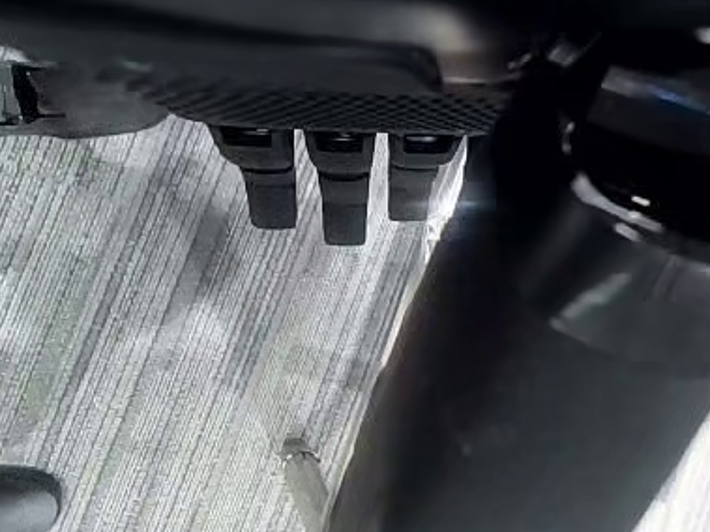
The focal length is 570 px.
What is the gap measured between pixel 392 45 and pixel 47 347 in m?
0.606

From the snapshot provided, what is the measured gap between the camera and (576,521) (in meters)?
0.071

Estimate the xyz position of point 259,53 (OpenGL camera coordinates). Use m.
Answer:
(-0.011, 0.024, -0.063)

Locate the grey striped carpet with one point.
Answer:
(59, 306)

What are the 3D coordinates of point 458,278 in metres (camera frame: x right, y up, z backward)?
(0.013, -0.002, -0.070)

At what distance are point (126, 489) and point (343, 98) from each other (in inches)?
25.32

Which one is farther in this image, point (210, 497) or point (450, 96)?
point (210, 497)

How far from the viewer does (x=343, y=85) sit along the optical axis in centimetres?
7.1

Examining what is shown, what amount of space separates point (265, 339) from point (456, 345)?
1.921 ft

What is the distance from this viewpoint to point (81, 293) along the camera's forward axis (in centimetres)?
58.0

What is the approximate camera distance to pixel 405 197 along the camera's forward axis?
0.190m

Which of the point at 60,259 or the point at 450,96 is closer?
the point at 450,96

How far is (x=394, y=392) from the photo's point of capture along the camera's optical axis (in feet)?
0.270

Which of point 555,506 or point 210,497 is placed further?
point 210,497

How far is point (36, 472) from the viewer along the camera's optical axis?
0.584m

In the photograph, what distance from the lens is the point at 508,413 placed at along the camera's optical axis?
6.7 centimetres

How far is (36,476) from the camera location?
58.2 cm

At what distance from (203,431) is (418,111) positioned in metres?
0.614
